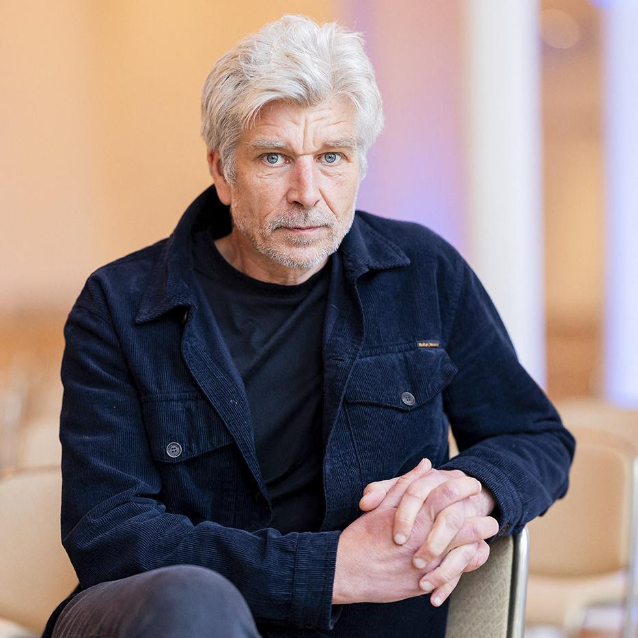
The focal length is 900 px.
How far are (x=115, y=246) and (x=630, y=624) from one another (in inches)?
174

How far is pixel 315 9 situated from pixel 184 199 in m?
1.36

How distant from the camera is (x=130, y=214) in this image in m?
5.65

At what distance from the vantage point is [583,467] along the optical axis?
7.29 feet

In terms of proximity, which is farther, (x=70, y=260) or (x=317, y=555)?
(x=70, y=260)

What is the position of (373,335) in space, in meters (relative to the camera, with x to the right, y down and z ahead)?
(0.09, 0.03, 1.56)

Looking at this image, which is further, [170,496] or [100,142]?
[100,142]

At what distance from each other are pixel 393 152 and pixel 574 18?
156 inches

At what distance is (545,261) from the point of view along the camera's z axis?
8.54m

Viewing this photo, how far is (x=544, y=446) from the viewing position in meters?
1.57

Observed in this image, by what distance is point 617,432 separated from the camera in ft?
9.01

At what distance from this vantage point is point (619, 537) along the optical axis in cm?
218

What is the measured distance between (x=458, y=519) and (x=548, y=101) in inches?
309

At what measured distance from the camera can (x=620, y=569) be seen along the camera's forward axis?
2.20 meters

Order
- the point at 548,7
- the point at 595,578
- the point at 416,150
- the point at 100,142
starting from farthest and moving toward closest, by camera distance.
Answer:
the point at 548,7, the point at 100,142, the point at 416,150, the point at 595,578

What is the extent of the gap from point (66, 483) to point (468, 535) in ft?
2.02

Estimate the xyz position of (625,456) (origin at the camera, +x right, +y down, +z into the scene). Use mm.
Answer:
(735, 330, 2160)

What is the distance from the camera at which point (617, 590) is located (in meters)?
2.29

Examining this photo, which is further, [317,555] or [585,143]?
[585,143]

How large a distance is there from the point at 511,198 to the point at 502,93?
0.38 m

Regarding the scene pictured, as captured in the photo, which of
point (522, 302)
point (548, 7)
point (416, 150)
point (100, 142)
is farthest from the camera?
point (548, 7)

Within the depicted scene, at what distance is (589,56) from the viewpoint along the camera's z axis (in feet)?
26.0

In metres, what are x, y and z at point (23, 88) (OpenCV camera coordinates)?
(-1.90, -1.48, 5.78)
